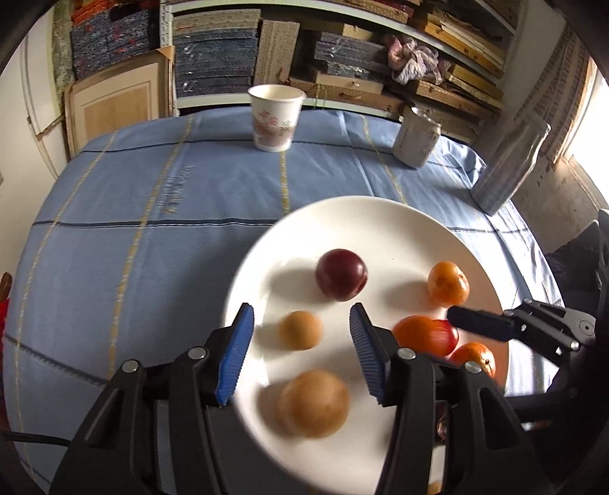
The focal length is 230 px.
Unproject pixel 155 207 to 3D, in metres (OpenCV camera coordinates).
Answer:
(-0.161, -0.048, 0.220)

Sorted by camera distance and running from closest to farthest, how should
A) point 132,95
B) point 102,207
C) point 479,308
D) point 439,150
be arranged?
point 479,308 < point 102,207 < point 439,150 < point 132,95

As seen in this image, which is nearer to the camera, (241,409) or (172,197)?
(241,409)

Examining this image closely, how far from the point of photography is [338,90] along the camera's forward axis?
943mm

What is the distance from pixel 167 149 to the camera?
0.282m

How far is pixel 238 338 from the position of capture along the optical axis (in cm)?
9.2

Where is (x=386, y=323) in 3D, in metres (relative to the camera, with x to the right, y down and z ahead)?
(0.071, 0.060, 0.178)

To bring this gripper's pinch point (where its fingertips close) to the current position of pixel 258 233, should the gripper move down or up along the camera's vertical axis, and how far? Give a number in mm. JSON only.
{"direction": "up", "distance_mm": 52}

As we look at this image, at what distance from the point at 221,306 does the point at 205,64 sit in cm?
113.2

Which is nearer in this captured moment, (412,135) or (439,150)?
(412,135)

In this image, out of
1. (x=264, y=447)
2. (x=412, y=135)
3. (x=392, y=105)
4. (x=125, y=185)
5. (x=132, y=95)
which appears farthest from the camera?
(x=392, y=105)

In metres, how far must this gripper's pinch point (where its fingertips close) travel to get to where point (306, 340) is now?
0.025

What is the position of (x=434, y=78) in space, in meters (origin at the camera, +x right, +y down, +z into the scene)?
(0.669, -0.868, 0.791)

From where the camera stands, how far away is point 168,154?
10.89 inches

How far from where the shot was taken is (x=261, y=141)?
0.291m

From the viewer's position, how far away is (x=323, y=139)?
0.342m

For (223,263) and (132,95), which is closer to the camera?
(223,263)

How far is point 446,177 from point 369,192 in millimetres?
199

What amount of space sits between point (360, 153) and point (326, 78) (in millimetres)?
866

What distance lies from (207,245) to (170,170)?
13.9cm

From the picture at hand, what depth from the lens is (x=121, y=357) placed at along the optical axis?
0.433 ft

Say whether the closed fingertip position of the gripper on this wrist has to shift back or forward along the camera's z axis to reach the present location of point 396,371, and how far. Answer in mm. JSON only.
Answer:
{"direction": "back", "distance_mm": 59}

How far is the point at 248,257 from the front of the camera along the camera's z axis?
0.160 meters

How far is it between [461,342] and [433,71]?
1.269 meters

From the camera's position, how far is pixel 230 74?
83.1 centimetres

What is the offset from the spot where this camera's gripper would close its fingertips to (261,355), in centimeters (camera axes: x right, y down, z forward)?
(-2.6, 3.6, 1.5)

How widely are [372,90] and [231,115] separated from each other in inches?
38.44
